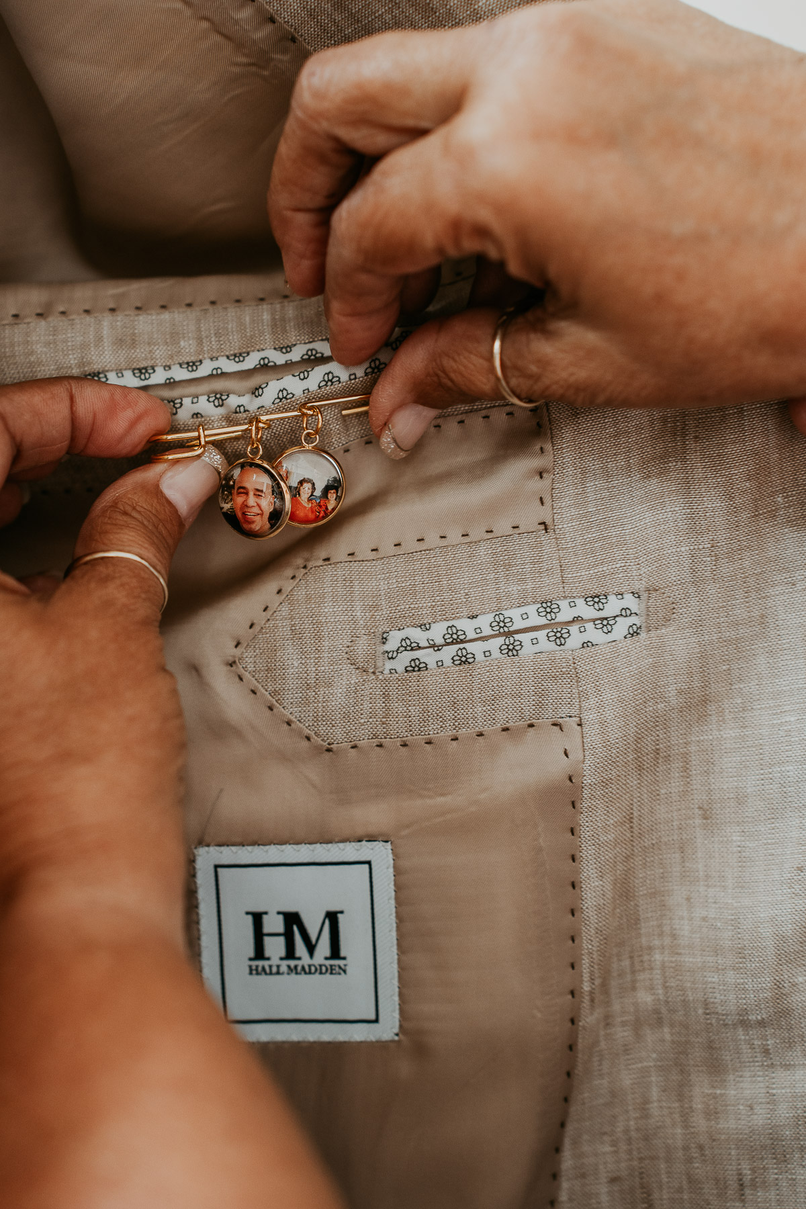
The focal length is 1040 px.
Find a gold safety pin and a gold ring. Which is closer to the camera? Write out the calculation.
Gold safety pin: pixel (236, 430), depth ≈ 24.1 cm
Gold ring: pixel (498, 356), depth ≈ 20.5 cm
Comparison: 20.5 < 24.1
Closer to the camera: gold ring
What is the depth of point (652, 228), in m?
0.181
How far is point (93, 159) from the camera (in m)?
0.237
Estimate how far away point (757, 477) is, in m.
0.224
